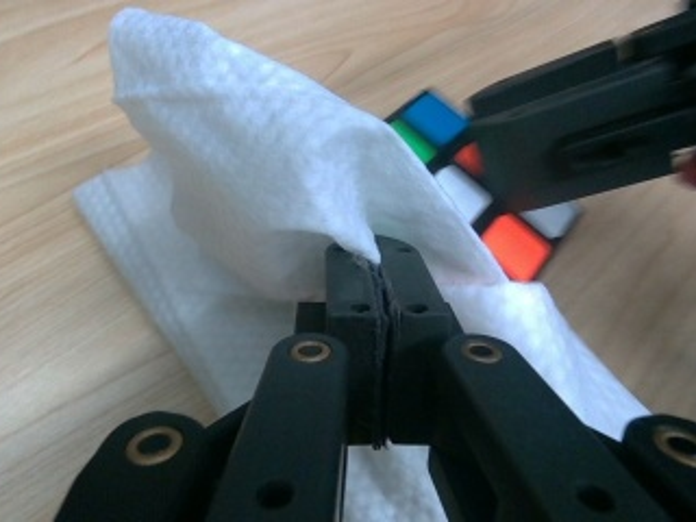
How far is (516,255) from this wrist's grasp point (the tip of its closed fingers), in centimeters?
3.8

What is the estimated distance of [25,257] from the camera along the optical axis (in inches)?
5.36

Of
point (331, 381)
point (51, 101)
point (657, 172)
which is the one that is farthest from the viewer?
point (51, 101)

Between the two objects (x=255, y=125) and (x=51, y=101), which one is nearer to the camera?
(x=255, y=125)

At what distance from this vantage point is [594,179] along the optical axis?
104 mm

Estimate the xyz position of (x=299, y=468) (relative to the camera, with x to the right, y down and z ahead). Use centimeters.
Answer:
(-0.5, 2.2, 5.0)

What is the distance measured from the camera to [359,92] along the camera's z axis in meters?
0.206

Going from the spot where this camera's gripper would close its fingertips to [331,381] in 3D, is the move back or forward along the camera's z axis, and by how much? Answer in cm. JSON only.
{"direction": "back", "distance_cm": 5.0}

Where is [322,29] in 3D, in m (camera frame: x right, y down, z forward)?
(-0.012, -0.108, 0.218)

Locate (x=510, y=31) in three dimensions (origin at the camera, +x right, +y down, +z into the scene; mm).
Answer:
(87, -123, 257)

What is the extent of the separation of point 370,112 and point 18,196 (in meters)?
0.136

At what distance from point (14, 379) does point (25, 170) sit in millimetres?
69

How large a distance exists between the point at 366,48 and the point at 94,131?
0.126 meters

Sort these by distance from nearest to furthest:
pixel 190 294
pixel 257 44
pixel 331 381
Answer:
pixel 331 381, pixel 190 294, pixel 257 44

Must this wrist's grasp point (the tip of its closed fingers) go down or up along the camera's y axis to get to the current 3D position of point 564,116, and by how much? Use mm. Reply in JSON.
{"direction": "up", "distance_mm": 37}

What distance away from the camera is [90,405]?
0.124 meters

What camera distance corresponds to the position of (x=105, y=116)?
166mm

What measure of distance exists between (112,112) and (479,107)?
5.05 inches

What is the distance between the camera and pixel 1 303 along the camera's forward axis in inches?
5.06

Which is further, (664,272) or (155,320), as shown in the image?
(664,272)

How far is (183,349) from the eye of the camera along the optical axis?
0.433ft

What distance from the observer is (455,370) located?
67 millimetres

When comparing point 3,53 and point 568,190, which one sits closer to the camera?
point 568,190

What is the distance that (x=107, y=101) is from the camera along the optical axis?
0.169m

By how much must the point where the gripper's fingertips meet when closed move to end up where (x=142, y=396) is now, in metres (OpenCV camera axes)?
(-0.062, 0.032, 0.016)

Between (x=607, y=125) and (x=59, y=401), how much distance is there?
5.85 inches

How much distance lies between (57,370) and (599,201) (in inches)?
8.66
